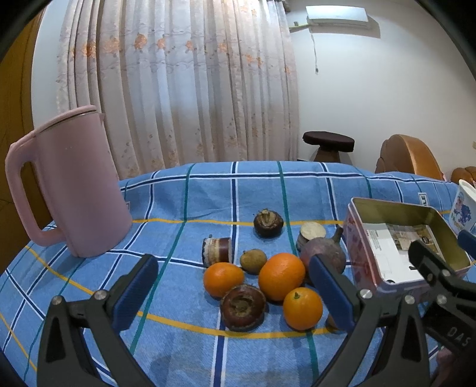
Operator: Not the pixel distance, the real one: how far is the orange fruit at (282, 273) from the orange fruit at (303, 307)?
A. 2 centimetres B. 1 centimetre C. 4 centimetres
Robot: C.
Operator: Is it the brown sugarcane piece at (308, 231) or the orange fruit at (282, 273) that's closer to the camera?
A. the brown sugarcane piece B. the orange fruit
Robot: B.
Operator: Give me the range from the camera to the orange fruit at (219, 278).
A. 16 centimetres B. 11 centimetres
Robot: A.
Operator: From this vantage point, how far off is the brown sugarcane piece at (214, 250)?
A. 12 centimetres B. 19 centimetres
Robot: B.
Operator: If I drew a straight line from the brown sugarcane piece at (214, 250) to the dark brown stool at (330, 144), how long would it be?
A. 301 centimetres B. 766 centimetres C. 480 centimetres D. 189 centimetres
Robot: D.
